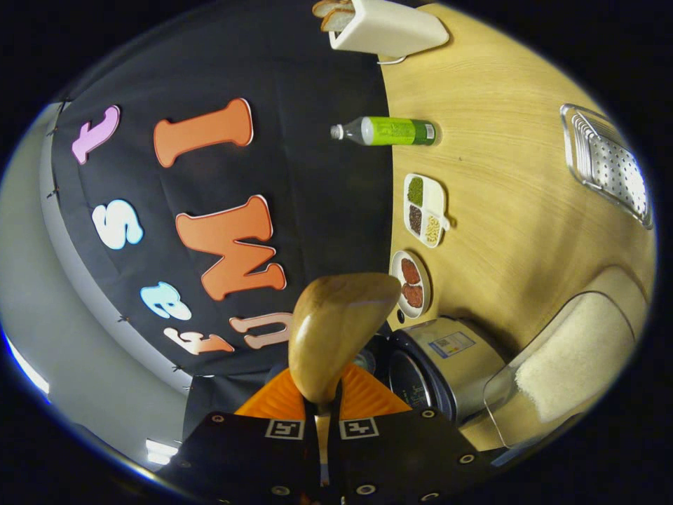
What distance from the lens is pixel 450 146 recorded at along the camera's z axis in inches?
12.76

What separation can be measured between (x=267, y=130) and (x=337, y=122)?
202 mm

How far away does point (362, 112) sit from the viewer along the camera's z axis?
53.8 cm

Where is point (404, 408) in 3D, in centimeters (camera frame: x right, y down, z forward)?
(3.4, 8.2, 7.7)

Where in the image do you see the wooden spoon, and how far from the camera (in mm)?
(337, 329), 78 mm

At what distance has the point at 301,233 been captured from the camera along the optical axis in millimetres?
700

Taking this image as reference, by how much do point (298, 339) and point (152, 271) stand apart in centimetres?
88.1

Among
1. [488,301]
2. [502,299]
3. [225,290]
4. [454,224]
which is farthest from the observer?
[225,290]

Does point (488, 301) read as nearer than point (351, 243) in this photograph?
Yes

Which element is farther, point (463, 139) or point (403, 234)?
point (403, 234)

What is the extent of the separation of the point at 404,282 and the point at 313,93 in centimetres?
69.1

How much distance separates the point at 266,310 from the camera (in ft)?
2.764

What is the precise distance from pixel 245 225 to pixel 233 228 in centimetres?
4.2

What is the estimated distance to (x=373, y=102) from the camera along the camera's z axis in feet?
1.710

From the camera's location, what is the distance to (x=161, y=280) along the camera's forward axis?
2.178 feet

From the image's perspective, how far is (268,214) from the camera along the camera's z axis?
64.1cm

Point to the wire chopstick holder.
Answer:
[612,165]

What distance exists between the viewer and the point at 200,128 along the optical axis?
45.9 cm

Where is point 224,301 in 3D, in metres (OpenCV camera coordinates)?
(-0.435, 0.216, 0.776)
